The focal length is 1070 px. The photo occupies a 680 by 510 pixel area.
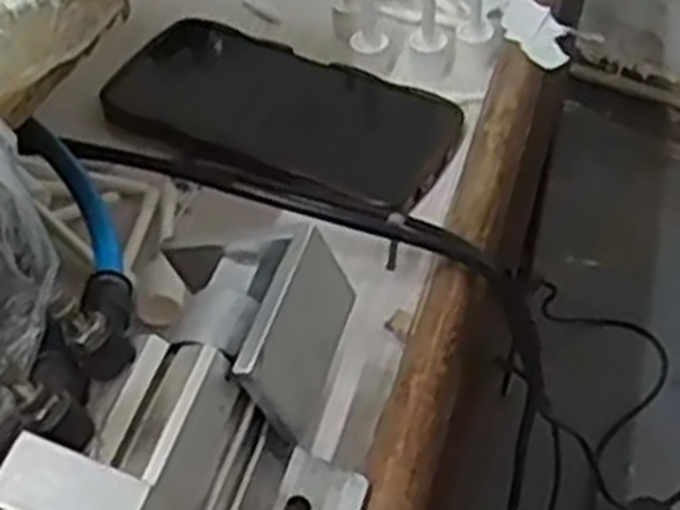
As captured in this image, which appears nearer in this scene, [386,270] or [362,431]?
[362,431]

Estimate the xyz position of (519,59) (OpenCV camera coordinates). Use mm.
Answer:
(92, -99, 539)

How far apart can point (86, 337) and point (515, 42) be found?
0.324 meters

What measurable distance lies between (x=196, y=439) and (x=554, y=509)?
0.847 m

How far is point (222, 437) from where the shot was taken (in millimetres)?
308

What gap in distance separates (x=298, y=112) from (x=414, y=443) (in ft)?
0.752

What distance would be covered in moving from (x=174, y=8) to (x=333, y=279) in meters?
0.295

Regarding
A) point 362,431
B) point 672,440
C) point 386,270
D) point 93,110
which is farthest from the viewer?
point 672,440

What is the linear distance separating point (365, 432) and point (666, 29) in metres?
1.254

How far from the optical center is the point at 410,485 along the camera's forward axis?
380 mm

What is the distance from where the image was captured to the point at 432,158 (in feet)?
1.619

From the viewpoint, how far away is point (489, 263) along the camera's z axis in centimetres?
44.6

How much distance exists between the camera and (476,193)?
0.473m

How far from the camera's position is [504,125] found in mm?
512

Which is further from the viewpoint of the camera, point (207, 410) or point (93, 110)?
point (93, 110)

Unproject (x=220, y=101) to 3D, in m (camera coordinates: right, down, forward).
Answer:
(-0.062, -0.079, 0.553)

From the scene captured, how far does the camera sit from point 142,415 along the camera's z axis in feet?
0.981

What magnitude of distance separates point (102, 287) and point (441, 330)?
15.4 cm

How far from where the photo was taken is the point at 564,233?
55.57 inches

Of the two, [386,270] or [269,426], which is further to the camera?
[386,270]

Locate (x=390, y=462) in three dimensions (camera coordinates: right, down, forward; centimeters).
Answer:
(1.8, 7.4, 38.3)

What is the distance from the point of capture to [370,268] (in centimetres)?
45.7

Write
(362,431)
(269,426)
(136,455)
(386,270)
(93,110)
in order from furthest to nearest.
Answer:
(93,110)
(386,270)
(362,431)
(269,426)
(136,455)
